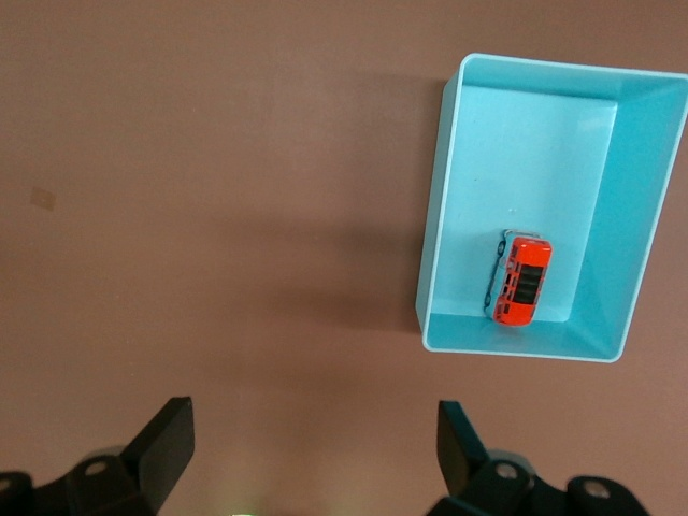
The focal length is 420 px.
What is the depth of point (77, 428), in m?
0.610
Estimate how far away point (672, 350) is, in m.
0.598
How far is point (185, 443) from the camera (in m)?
0.144
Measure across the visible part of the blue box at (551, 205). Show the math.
Real span ≈ 31.8 cm
Endpoints: (532, 356), (570, 65)
Span in pixels = √((570 − 532)² + (356 − 65)²) = 293 px
